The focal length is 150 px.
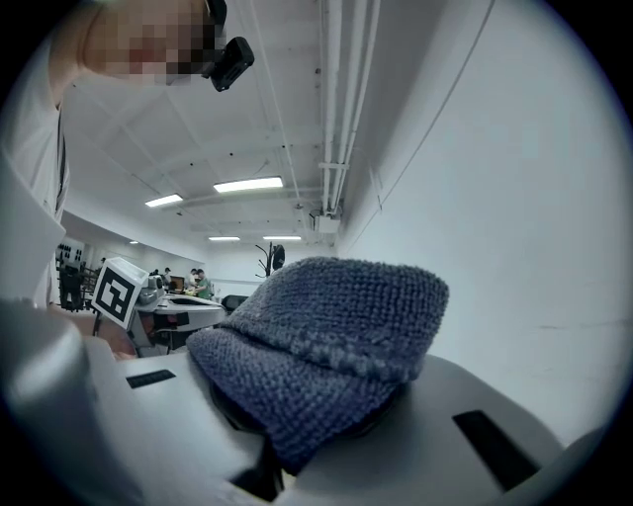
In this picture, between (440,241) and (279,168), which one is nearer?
(440,241)

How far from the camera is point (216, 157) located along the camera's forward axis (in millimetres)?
2413

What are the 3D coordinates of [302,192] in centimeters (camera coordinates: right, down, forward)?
(-35.0, -147.8, 341.6)

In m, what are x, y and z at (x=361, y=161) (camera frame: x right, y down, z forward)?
(0.705, -1.463, 2.098)

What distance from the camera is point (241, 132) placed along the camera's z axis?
199.9cm

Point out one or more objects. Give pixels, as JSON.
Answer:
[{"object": "cloth", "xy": [325, 346]}]

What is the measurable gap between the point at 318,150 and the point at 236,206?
9.119 ft

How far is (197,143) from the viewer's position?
2.01 meters

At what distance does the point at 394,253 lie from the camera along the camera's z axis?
1.34 meters

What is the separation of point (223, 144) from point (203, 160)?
2.310 feet

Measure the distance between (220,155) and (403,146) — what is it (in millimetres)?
3192

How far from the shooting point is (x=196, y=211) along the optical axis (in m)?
3.94

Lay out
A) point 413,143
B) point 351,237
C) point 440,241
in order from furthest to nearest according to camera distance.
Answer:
1. point 351,237
2. point 413,143
3. point 440,241

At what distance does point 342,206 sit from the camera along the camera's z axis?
3.68 m

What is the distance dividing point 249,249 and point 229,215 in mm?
1778

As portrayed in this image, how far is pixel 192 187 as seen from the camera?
3099 millimetres

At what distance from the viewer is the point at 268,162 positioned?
2233 mm

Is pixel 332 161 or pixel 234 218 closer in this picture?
pixel 332 161
